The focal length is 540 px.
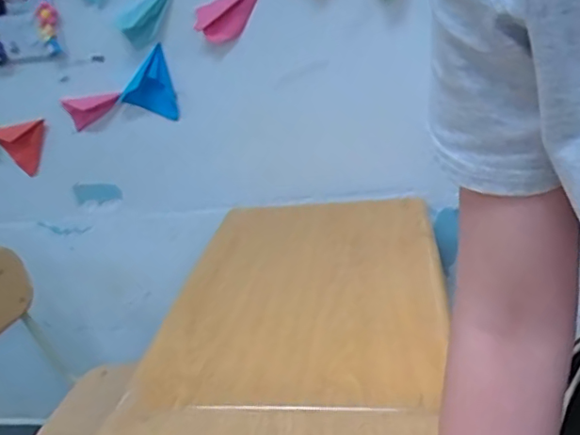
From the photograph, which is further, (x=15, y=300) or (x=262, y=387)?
(x=15, y=300)

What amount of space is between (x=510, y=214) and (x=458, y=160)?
38 millimetres

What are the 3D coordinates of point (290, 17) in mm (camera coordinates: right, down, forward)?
(1, -400, 1087)

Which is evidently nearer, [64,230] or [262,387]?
[262,387]

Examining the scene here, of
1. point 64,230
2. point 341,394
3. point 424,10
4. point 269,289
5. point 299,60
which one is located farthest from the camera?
point 64,230

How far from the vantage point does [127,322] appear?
1465 millimetres

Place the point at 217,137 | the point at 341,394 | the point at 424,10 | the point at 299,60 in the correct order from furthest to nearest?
the point at 217,137 > the point at 299,60 > the point at 424,10 > the point at 341,394

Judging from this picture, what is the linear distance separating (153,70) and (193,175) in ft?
0.939

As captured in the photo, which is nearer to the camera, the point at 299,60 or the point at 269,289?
the point at 269,289

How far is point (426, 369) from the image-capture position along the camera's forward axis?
0.630 meters

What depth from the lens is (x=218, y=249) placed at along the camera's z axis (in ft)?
3.347

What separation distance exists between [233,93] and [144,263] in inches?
20.65

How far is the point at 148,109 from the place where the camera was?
1.269 metres

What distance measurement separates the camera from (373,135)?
1221 millimetres

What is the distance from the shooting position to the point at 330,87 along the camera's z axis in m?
1.161

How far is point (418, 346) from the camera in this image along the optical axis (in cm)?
66.9

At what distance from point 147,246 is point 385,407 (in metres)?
0.973

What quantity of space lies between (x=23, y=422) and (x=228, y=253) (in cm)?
130.3

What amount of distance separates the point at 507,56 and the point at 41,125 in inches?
53.18

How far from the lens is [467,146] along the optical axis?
269 mm

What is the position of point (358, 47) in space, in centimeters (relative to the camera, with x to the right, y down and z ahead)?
(13.7, -34.2, 109.4)

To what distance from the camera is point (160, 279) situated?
1482 mm

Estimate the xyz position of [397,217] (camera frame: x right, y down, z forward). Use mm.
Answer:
(212, 1, 1071)
